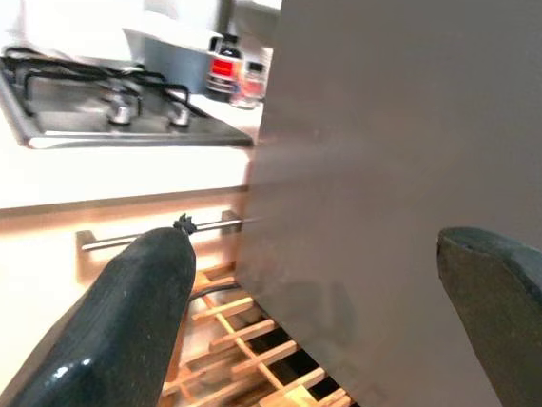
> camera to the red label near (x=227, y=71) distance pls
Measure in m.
0.842 metres
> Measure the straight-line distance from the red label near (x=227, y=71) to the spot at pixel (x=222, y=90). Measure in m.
0.042 metres
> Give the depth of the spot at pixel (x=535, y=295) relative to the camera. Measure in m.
0.065 metres
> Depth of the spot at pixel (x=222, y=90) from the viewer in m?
0.848 metres
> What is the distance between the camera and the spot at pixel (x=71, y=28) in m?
0.614 metres
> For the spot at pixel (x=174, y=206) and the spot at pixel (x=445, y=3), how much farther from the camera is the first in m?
0.190 metres
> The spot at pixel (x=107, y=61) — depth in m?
0.677 metres
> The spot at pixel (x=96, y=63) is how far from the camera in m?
0.666 metres
